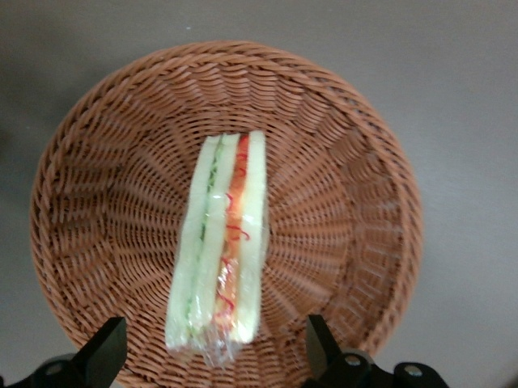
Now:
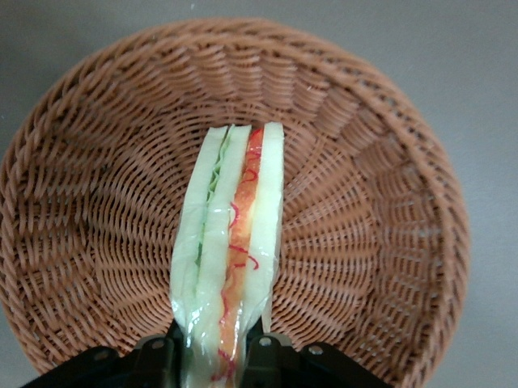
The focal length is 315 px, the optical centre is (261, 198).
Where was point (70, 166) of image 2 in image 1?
[92, 166]
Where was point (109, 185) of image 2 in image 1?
[124, 181]
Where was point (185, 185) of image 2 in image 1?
[189, 178]
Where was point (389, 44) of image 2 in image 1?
[353, 54]
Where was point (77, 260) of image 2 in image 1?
[98, 247]
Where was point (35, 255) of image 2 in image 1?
[65, 243]
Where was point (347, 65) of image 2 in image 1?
[317, 75]
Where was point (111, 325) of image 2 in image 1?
[129, 302]
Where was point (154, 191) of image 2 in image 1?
[163, 184]
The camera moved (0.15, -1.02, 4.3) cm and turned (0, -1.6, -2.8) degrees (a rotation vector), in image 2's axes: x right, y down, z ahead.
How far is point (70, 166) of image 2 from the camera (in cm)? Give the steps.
In image 1: (92, 166)
Lens distortion: small
Without the rotation = (92, 166) rotated by (0, 1.6, 2.8) degrees = (105, 159)
Shift in x = 105 - 70 = 35 px
Pixels from centre = 105 - 261 = -156 px
Depth = (focal length · move right - pixels from centre · move ahead) / shift = (315 · 0.15 - (-156) · 4.3) / 35 = (47.25 - (-670.8)) / 35 = 718.05 / 35 = 20.5 cm
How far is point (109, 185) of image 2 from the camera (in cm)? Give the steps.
In image 1: (124, 181)
Lens distortion: small
Without the rotation = (124, 181) rotated by (0, 1.6, 2.8) degrees = (135, 175)
Shift in x = 135 - 109 = 26 px
Pixels from centre = 135 - 261 = -126 px
Depth = (focal length · move right - pixels from centre · move ahead) / shift = (315 · 0.15 - (-126) · 4.3) / 26 = (47.25 - (-541.8)) / 26 = 589.05 / 26 = 22.7 cm
